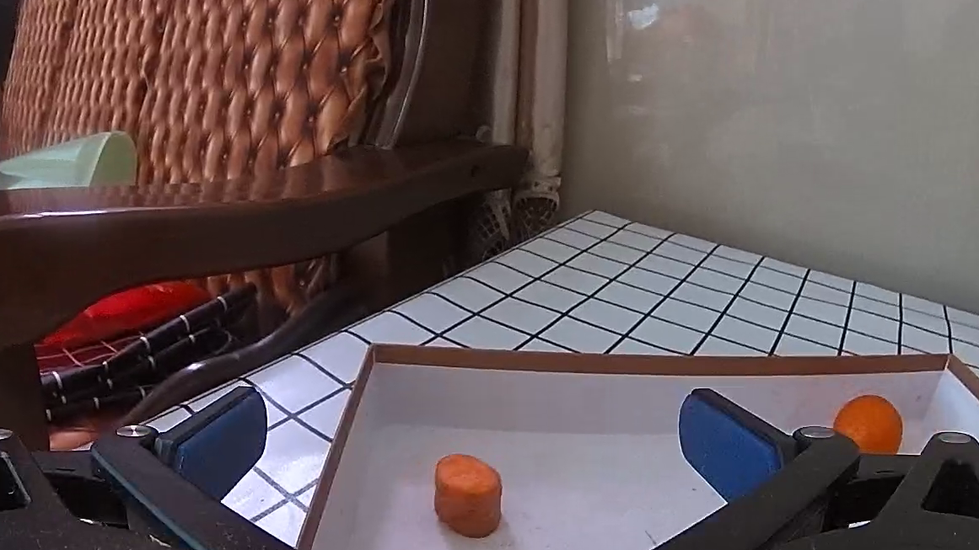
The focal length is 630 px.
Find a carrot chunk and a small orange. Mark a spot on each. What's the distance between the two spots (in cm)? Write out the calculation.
Carrot chunk: at (467, 493), depth ≈ 23.0 cm
Small orange: at (868, 424), depth ≈ 25.1 cm
Difference in the image plane ≈ 19.2 cm
Depth difference = 25.1 − 23.0 = 2.1 cm
Straight-line distance = √(difference in the image plane² + depth difference²) = √(19.2² + 2.1²) = 19.3 cm
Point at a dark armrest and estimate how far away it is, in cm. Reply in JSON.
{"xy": [139, 231], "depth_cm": 32.1}
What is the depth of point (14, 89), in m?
1.320
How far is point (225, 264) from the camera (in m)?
0.381
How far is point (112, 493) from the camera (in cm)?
7.7
